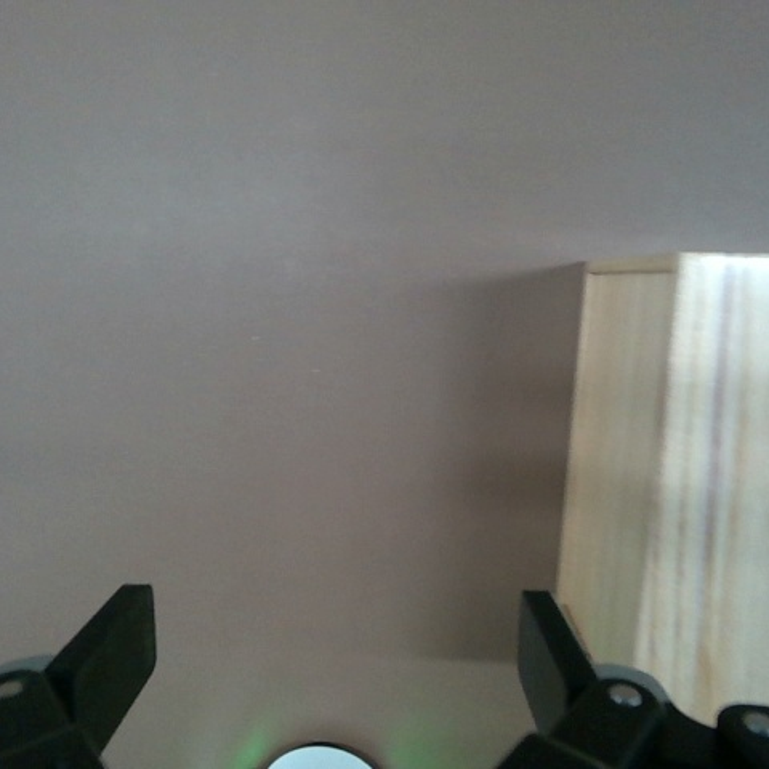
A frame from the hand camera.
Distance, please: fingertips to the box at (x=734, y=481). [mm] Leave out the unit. 323
